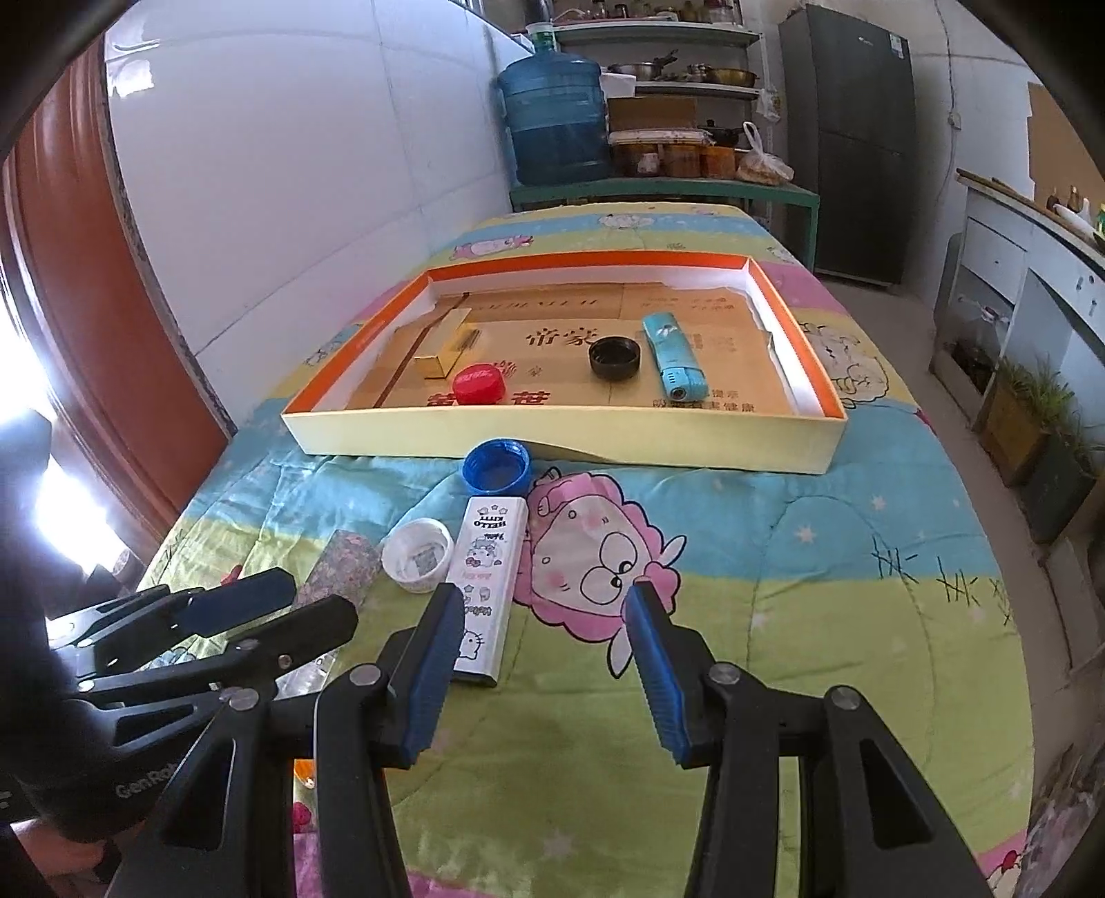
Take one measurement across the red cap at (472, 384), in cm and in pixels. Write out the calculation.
Physical size ≈ 3.1 cm
Endpoints: (452, 384), (505, 384)
Size in pixels = 505 - 452 = 53 px
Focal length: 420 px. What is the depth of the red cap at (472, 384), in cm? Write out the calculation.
Depth = focal length · physical size / size in pixels = 420 · 3.1 / 53 = 24.6 cm
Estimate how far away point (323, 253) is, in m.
0.355
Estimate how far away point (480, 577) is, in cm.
15.2
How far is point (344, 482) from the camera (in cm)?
21.4
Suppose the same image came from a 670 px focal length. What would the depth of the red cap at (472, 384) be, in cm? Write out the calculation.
Depth = focal length · physical size / size in pixels = 670 · 3.1 / 53 = 39.2 cm
